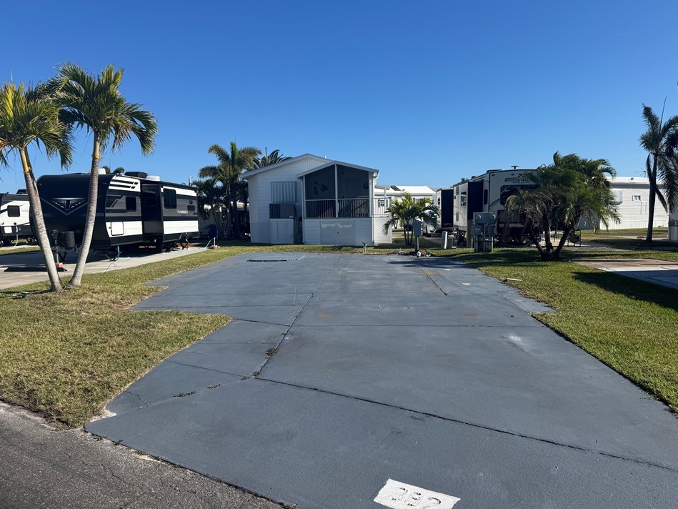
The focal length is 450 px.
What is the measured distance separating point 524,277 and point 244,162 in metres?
26.8

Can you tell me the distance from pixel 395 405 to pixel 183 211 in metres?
20.9

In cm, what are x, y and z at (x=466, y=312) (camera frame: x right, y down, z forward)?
(232, 105, 816)

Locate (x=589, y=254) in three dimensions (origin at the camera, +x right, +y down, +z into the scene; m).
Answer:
(10.10, 0.01, 18.02)

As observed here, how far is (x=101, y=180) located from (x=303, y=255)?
8591 millimetres

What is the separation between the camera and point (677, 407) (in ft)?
13.3

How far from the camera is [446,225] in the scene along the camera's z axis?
3043 centimetres

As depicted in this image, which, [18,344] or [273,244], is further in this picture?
[273,244]

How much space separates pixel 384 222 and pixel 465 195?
613 cm

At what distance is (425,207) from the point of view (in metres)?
25.1

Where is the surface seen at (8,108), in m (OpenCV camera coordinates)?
(-6.38, -2.82, 8.80)

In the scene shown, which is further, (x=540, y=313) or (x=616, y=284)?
(x=616, y=284)

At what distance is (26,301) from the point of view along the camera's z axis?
9462mm

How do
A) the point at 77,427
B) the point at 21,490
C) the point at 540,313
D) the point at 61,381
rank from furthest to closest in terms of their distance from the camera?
the point at 540,313 > the point at 61,381 > the point at 77,427 > the point at 21,490

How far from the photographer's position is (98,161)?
1034 cm

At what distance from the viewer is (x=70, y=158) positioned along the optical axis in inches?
419

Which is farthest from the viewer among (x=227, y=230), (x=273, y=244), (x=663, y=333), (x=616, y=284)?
(x=227, y=230)

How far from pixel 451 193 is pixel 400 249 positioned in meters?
9.42

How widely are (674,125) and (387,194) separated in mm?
26568

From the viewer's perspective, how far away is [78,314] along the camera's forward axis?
8295 mm

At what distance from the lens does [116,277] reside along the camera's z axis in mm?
13311

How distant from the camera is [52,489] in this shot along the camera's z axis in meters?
3.13

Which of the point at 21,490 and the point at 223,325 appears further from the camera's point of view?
the point at 223,325
